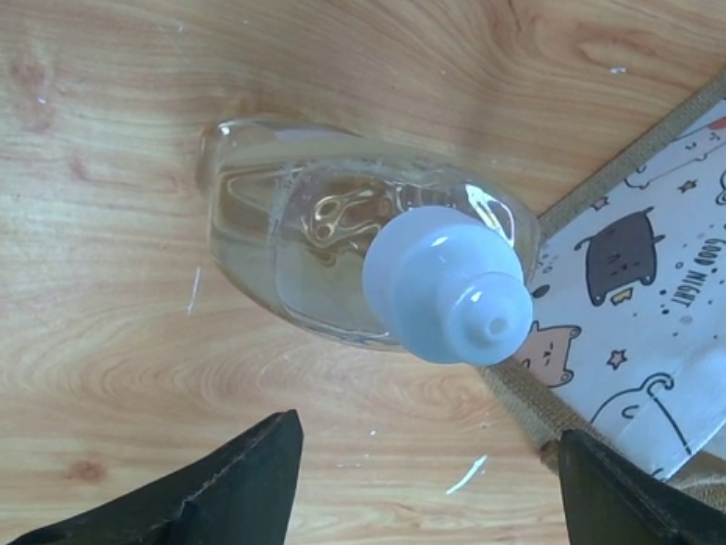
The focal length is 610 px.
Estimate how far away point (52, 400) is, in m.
0.274
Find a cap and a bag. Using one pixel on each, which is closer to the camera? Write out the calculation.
Cap: at (444, 288), depth ≈ 11.2 cm
Bag: at (690, 342), depth ≈ 22.6 cm
Depths: 11.2 < 22.6
Closer to the camera: cap
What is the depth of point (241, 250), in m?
0.141
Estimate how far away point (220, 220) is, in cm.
14.4
